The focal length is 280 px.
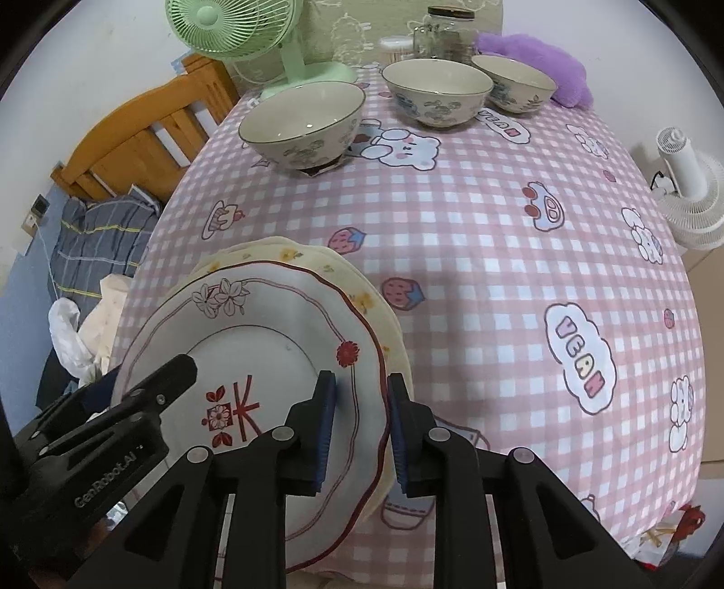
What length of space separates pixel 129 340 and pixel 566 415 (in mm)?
410

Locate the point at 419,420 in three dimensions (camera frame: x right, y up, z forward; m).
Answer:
(0.020, -0.036, 0.085)

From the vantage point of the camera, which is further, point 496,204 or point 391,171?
point 391,171

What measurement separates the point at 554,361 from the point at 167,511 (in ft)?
0.75

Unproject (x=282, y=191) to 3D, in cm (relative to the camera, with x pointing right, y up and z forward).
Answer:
(-8.0, 12.3, 26.2)

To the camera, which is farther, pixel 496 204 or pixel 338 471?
pixel 496 204

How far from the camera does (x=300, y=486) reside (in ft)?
0.21

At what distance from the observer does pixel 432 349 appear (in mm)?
185

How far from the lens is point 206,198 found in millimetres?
283

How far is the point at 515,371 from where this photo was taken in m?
0.17

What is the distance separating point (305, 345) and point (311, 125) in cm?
25.6

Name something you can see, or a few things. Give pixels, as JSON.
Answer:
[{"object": "green fan", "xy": [254, 32]}, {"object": "glass jar", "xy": [446, 32]}, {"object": "purple plush", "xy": [543, 63]}, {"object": "white fan", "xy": [688, 199]}]

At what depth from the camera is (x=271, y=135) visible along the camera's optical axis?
0.24 m

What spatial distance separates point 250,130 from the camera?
21.9 cm

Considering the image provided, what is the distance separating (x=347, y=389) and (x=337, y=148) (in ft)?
0.69

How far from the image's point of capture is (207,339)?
138 millimetres

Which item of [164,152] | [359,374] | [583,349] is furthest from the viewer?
[164,152]

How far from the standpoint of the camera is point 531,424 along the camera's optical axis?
0.15 m
